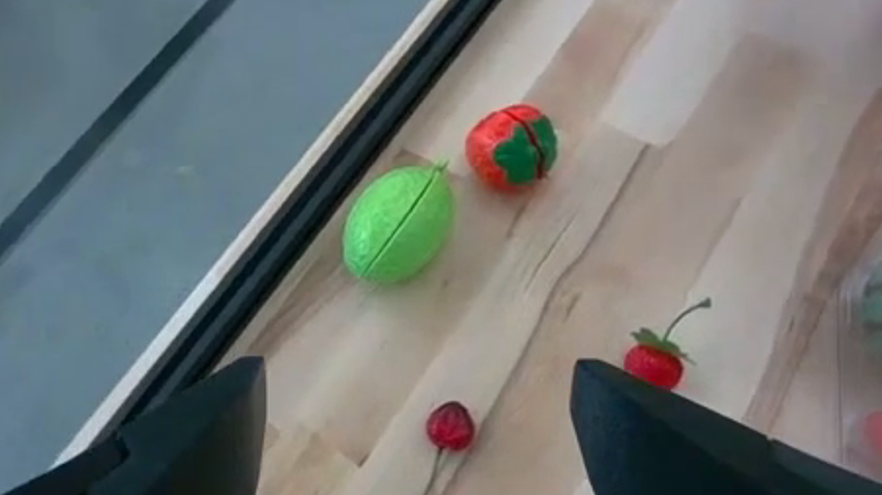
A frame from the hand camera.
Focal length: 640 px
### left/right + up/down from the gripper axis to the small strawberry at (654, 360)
right by 11.9 centimeters, then down by 7.7 centimeters

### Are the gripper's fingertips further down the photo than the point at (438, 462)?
no

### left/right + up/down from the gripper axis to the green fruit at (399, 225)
right by 0.7 centimeters, then down by 2.9 centimeters

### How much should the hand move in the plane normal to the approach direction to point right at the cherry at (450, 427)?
right by 2.9 centimeters, then down by 10.9 centimeters

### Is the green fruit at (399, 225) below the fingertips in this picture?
no

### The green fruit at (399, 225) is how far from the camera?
roughly 31.2 centimeters

